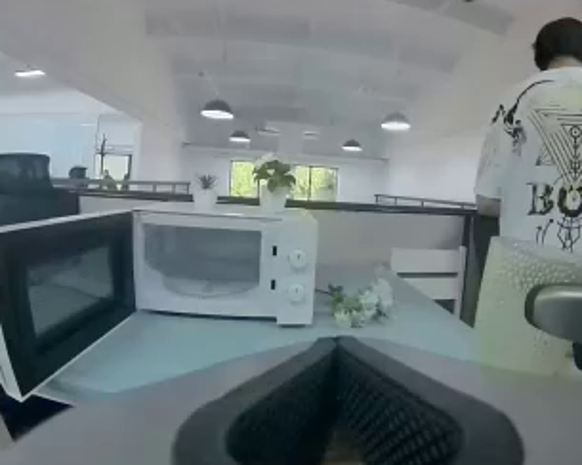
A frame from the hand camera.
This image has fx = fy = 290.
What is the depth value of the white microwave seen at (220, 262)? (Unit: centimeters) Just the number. 87.4
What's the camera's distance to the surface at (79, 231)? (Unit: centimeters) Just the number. 46.1
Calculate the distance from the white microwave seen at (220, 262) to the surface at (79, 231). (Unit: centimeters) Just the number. 45.0
